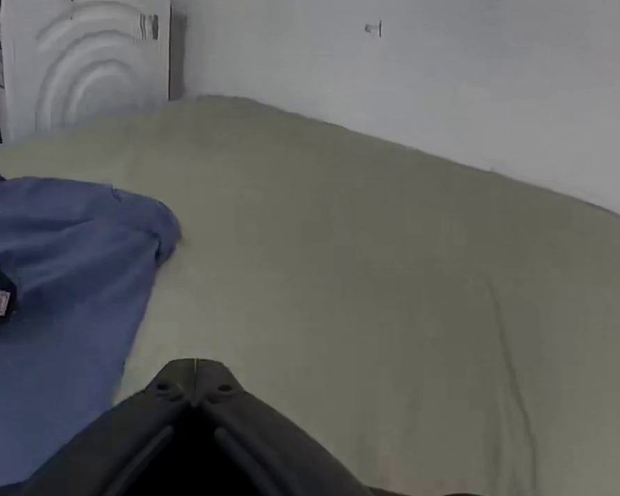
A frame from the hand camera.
### Quick one: depth of point (375, 65)?
About 0.959 m.

### Looking at this photo, what's the depth of point (138, 65)?
0.944 m from the camera.

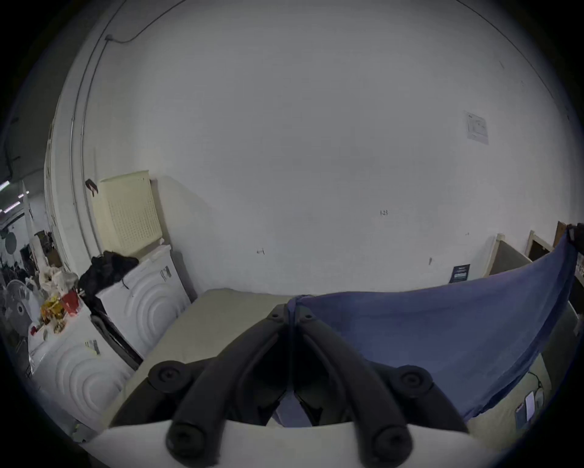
### Quick one: depth of point (246, 174)?
About 0.800 m.

### Looking at this photo, what's the depth of point (209, 127)?
0.732 m from the camera.

